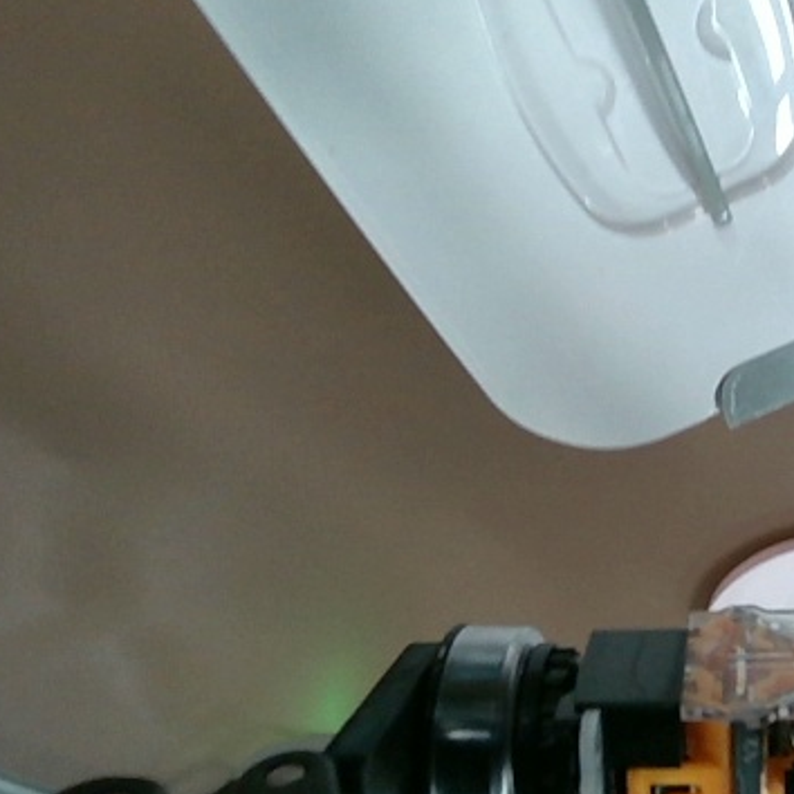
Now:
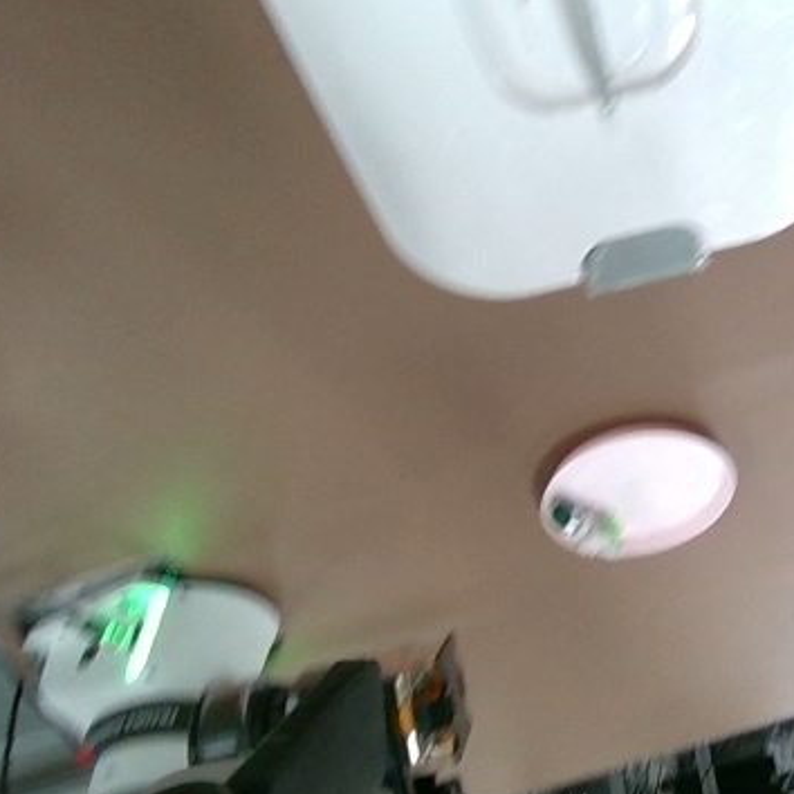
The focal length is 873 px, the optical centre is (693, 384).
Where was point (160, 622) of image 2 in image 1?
out of view
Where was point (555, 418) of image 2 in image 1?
[704, 542]
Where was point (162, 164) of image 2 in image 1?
[265, 352]
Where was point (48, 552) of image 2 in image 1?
[215, 750]
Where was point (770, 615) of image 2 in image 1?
out of view
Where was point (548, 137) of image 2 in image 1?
[656, 261]
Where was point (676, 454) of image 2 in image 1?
out of view
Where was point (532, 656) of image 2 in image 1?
hidden
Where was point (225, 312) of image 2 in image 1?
[348, 489]
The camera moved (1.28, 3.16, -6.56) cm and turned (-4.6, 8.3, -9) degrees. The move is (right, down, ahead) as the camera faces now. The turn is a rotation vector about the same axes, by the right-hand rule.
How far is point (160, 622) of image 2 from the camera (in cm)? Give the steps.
Match in image 1: out of view, so can't triangulate
Depth ≈ 76.8 cm
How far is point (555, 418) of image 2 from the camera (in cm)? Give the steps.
Match in image 1: (704, 542)
Lens distortion: small
With the camera's turn undone = (704, 542) rotated by (4.6, -8.3, 9) degrees = (558, 462)
Shift in y = 462 − 418 = 44 px
Pixels from centre = 462 − 384 = 78 px
Depth = (focal length × move down − pixels from centre × move ahead) / shift = (873 × 3.16 − 78 × (-6.56)) / 44 = (2758.68 − (-511.68)) / 44 = 3270.36 / 44 = 74.3 cm
